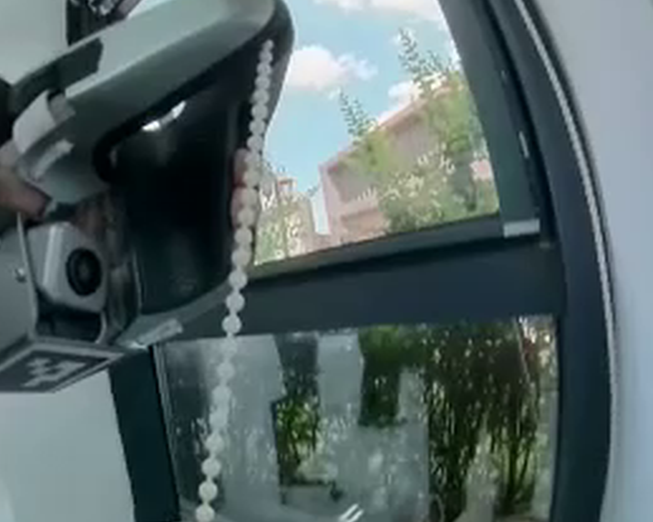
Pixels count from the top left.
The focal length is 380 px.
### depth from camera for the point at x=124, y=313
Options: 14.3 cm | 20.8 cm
14.3 cm

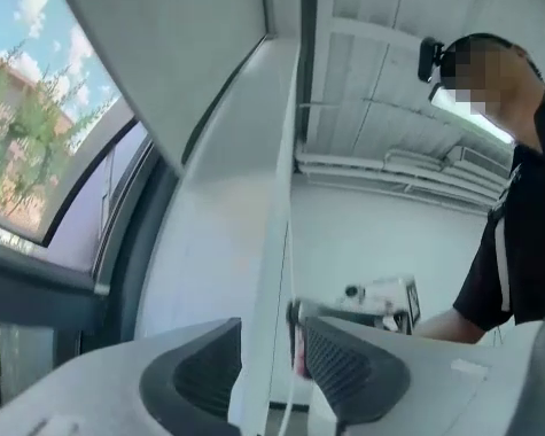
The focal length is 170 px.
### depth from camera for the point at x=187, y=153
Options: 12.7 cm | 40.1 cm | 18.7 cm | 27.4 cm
40.1 cm

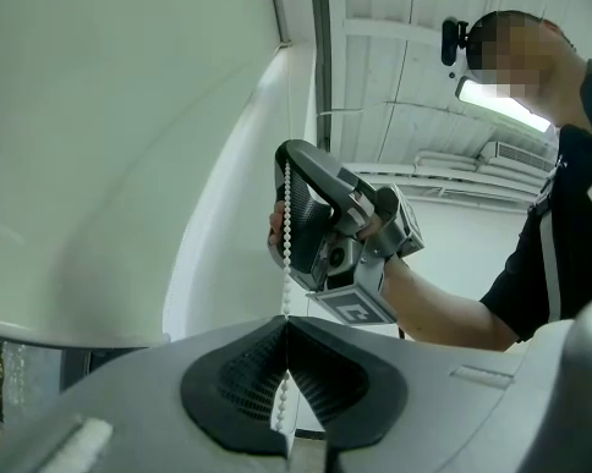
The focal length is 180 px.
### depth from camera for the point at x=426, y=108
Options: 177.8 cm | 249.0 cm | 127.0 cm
127.0 cm

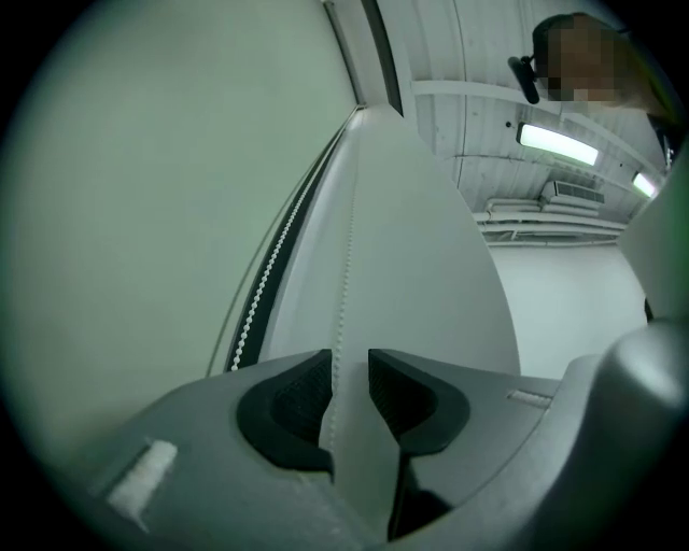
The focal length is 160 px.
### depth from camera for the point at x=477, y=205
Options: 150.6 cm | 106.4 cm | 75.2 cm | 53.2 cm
150.6 cm

